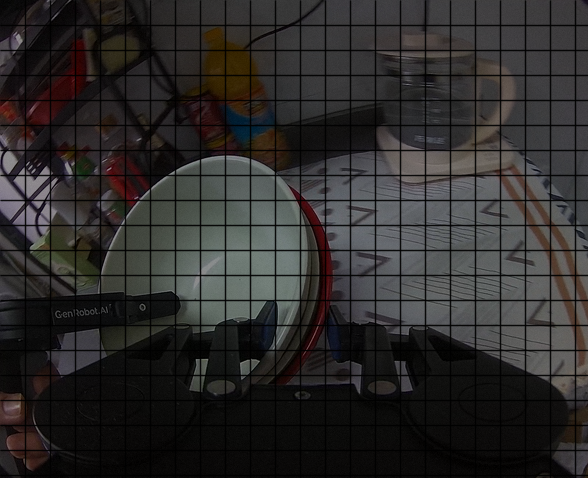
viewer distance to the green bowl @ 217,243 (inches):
7.7
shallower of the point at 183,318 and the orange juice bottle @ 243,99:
point at 183,318
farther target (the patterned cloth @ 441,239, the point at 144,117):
point at 144,117
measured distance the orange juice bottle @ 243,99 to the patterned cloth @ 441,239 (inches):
13.3
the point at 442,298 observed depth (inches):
10.5
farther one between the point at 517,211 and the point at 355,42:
point at 355,42
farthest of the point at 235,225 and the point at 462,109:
point at 462,109
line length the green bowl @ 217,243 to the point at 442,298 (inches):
9.2
